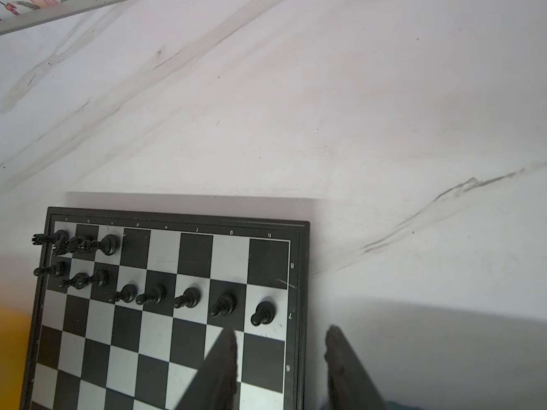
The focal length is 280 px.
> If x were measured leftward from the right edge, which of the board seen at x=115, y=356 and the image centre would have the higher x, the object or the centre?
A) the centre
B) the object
B
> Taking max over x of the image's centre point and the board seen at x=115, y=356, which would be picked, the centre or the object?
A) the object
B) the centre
B
